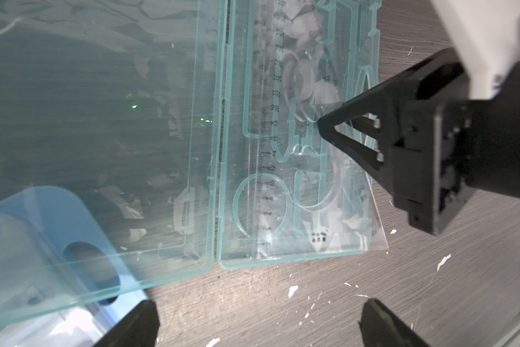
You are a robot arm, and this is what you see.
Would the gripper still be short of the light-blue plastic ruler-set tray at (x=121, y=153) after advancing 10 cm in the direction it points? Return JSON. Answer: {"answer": false}
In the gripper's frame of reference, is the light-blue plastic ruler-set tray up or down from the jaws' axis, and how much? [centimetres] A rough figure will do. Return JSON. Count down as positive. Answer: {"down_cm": -4}
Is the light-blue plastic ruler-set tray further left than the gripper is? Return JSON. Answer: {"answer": true}
